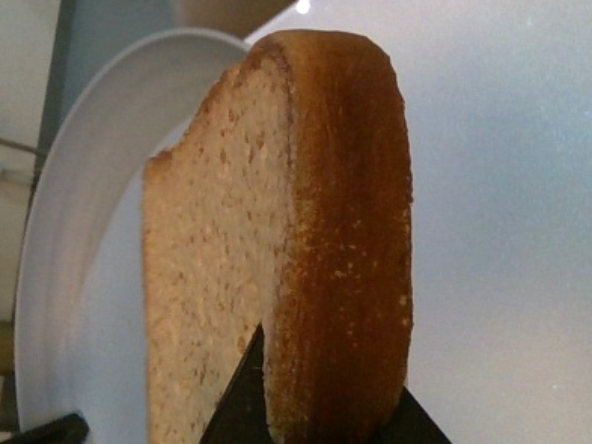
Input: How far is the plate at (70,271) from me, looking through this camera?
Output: 26 cm
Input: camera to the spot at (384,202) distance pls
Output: 7 cm
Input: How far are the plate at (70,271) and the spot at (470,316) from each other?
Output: 31 cm
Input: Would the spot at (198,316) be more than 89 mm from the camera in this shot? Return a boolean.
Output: true
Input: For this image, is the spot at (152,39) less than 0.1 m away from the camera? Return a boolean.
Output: false
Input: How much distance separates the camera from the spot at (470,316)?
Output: 46 cm
